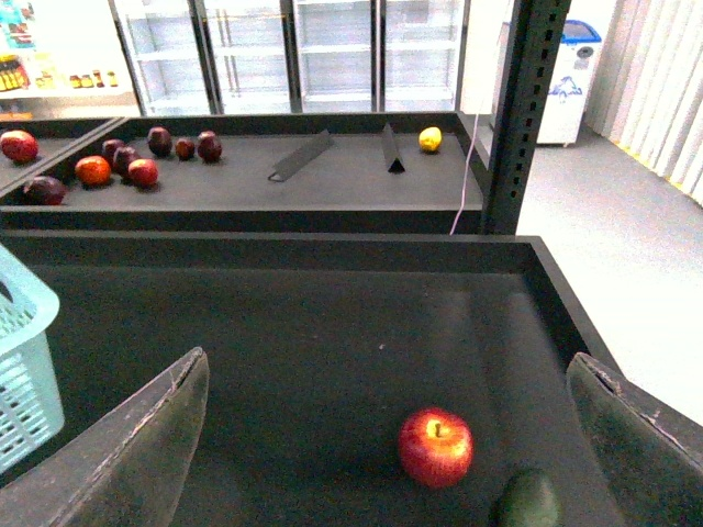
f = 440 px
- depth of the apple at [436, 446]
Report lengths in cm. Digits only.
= 46.5
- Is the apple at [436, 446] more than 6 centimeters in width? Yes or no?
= yes
